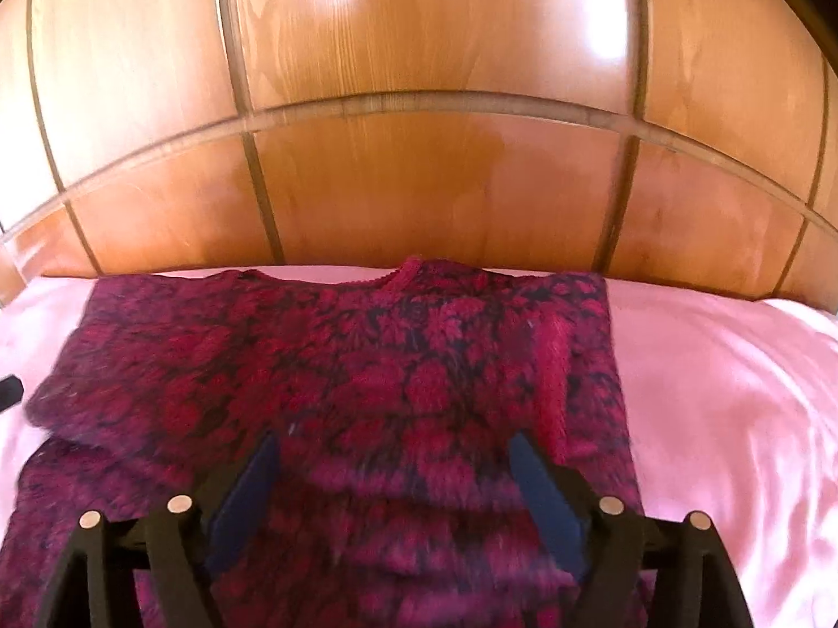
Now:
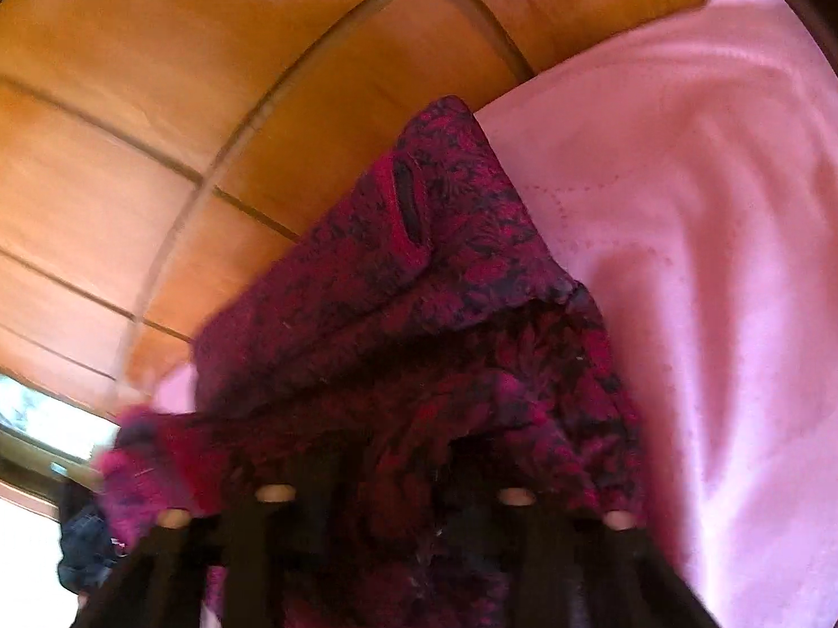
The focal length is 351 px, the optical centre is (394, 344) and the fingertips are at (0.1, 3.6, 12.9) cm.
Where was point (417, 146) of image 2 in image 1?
[569, 315]
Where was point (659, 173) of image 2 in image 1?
[711, 468]
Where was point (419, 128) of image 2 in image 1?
[574, 295]
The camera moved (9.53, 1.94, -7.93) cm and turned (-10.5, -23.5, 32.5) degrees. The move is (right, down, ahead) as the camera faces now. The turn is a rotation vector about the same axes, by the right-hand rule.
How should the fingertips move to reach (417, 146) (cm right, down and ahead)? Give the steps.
Same point in image 1: (569, 315)
Lens distortion: large, but it has little effect on this depth
With the camera's turn undone = (569, 315) rotated by (10.5, 23.5, -32.5) degrees = (732, 43)
Shift in x = 732 − 417 = 315 px
Pixels from centre = 732 − 394 = 338 px
Depth = (focal length × move right − pixels from centre × move ahead) ÷ shift = (351 × 9.53 − 338 × (-7.93)) ÷ 315 = (3345.03 − (-2680.34)) ÷ 315 = 6025.37 ÷ 315 = 19.1 cm
Right of the camera ≈ 1.4 cm
Down from the camera ≈ -12.2 cm
From the fingertips = (right, down, depth) − fingertips = (1.4, -12.2, 19.1) − (0.1, 3.6, 12.9) = (1.3, -15.8, 6.2) cm
Between the fingers? no
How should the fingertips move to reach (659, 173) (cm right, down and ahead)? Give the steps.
Same point in image 1: (711, 468)
Lens distortion: too large to triangulate
Depth ≈ 12.2 cm
Right of the camera ≈ 13.3 cm
Down from the camera ≈ -8.6 cm
From the fingertips = (right, down, depth) − fingertips = (13.3, -8.6, 12.2) − (0.1, 3.6, 12.9) = (13.2, -12.2, -0.7) cm
Between the fingers? no
